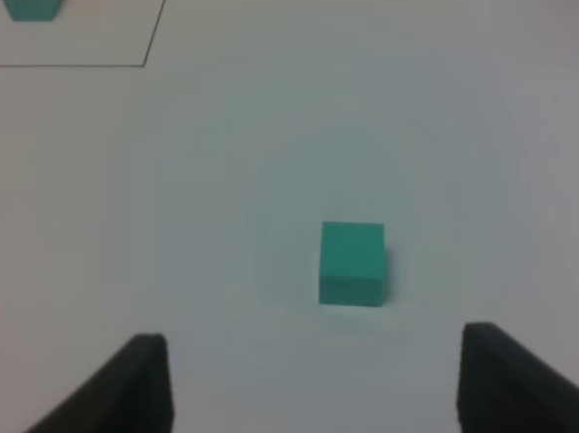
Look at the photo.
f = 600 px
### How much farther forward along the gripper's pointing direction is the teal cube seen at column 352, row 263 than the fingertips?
22.6 cm

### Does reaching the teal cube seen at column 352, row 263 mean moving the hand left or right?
right

